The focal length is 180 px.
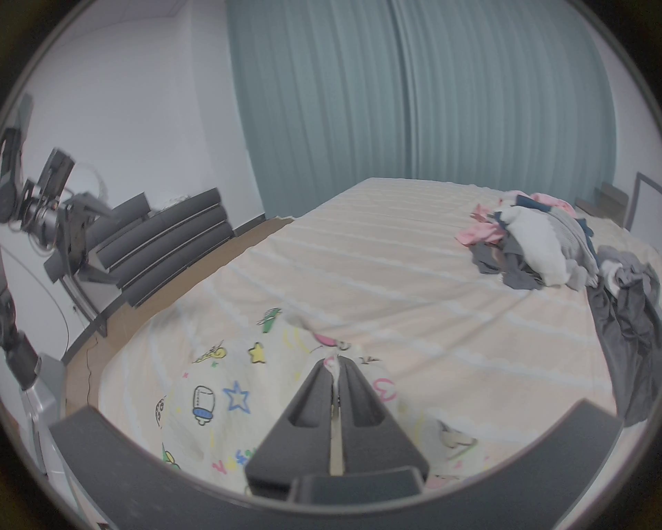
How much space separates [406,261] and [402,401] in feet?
0.790

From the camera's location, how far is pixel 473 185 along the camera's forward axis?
0.781 meters

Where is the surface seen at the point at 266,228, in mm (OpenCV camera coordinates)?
(-709, -401, 1883)

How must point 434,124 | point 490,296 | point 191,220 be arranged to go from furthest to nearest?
1. point 191,220
2. point 434,124
3. point 490,296

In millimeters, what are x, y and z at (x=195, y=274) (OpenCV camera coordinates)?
(-1131, 73, 1271)

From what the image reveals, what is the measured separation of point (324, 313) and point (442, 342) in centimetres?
15.9

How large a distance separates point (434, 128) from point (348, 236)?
3.709 feet

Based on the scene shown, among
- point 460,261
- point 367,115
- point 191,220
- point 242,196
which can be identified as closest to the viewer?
point 460,261

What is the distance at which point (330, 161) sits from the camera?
1392 millimetres

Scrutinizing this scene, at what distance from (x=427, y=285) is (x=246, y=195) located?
2035mm

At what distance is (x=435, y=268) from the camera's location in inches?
11.44

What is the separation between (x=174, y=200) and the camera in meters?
1.207

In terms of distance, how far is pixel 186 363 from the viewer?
0.190m

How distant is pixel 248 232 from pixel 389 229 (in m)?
1.822

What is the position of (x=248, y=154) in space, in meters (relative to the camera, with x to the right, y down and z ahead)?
(-0.897, -1.201, 1.631)

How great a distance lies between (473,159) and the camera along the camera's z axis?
0.874m

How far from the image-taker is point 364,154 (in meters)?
1.224

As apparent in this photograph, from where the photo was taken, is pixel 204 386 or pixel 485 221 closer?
pixel 204 386

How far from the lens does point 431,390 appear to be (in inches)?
5.51

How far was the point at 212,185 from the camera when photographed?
1472mm

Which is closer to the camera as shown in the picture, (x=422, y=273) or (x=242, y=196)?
(x=422, y=273)

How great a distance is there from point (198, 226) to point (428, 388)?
1913mm

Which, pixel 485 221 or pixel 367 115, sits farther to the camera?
pixel 367 115
